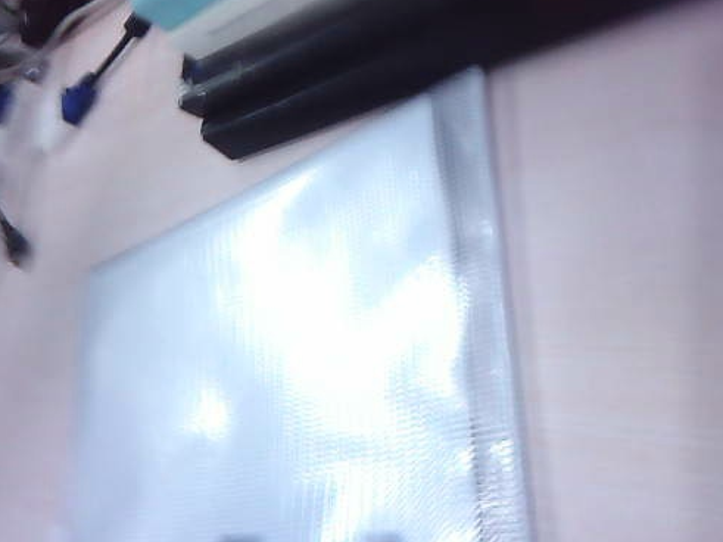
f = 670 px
What is the depth value of pixel (717, 289)?
a) 212mm b) 859mm c) 427mm
=> a
Hey, which is nearer the camera, pixel (108, 401) or pixel (371, 201)?
a) pixel (108, 401) b) pixel (371, 201)
=> b
What's the distance between pixel (108, 401) and pixel (717, 289)?
a) 1326mm b) 376mm c) 2491mm d) 706mm
=> b
Is pixel (622, 19) at less than 120mm from the camera?
a) No b) Yes
=> a
Pixel (371, 201) from pixel (622, 19), distance?
a) 137mm b) 42mm c) 249mm d) 76mm
=> a
Which is further off, pixel (203, 167) or pixel (309, 388)?
a) pixel (309, 388) b) pixel (203, 167)
=> b
So how far is pixel (203, 167) from pixel (309, 388)?
a) 204mm b) 375mm
=> a
Give me the depth of pixel (488, 162).
a) 294mm b) 473mm
=> a
